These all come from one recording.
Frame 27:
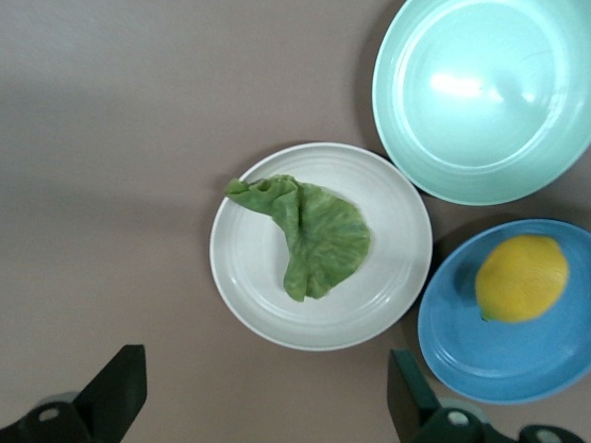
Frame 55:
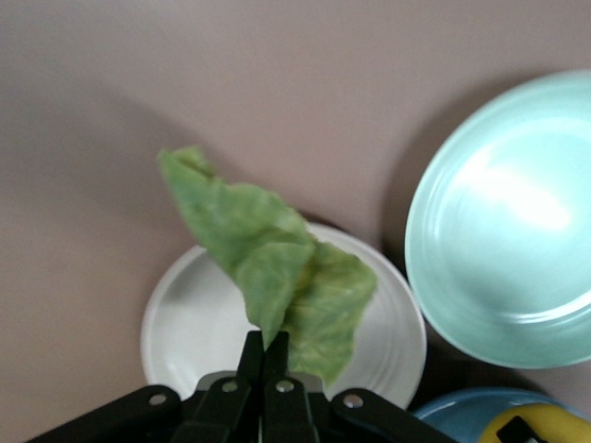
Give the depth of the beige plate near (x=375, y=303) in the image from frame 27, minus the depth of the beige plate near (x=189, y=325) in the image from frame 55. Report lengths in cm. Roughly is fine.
10
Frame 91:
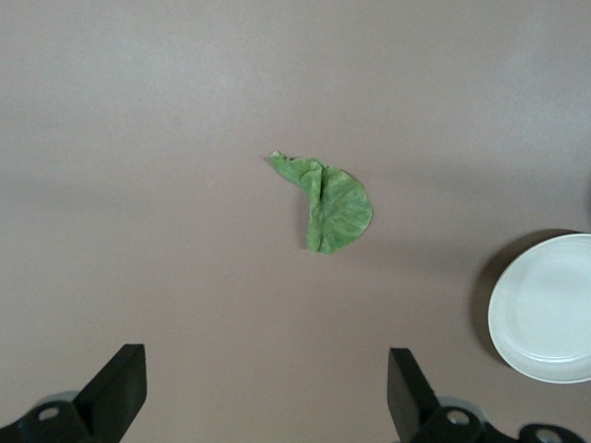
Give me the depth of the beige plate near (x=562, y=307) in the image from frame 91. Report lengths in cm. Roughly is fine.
52
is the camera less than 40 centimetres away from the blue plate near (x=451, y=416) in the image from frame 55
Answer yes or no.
Yes.
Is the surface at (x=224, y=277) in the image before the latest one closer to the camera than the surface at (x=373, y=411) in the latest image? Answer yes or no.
Yes.
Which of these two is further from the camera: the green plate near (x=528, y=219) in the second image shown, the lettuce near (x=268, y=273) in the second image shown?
green plate
